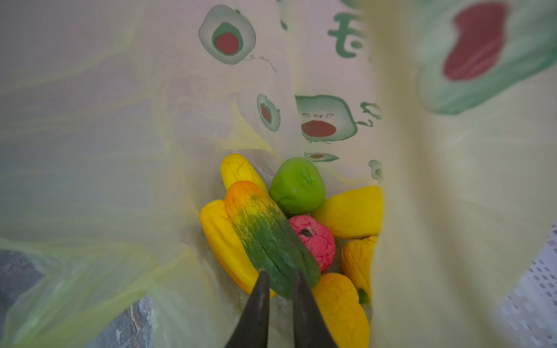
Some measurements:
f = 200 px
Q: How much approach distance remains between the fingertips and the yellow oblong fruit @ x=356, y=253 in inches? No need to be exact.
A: 4
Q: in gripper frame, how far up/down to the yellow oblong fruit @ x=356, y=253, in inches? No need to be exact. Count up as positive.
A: -3
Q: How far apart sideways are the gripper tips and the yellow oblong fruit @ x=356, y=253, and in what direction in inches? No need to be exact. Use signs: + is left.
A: -3
